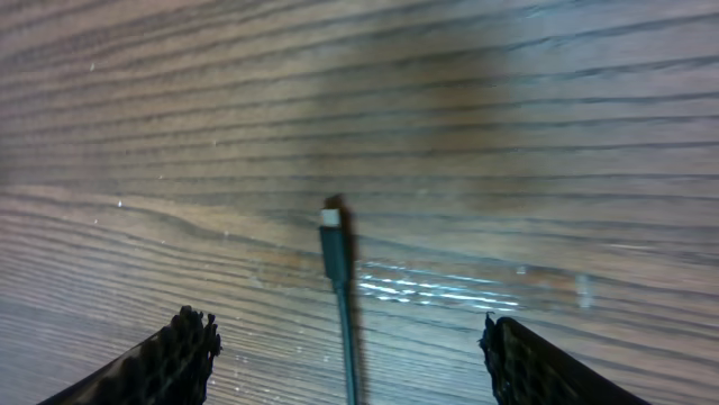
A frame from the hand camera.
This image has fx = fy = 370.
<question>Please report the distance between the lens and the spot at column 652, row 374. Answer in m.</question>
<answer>0.125 metres.</answer>
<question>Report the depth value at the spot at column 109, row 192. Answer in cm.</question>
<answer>16.3 centimetres.</answer>
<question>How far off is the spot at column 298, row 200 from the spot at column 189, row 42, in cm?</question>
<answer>7.0 centimetres.</answer>
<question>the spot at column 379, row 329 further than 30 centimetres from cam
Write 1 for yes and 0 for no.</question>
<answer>0</answer>
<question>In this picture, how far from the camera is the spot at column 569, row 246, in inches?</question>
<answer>4.7 inches.</answer>
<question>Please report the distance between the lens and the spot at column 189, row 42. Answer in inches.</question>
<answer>5.2 inches.</answer>
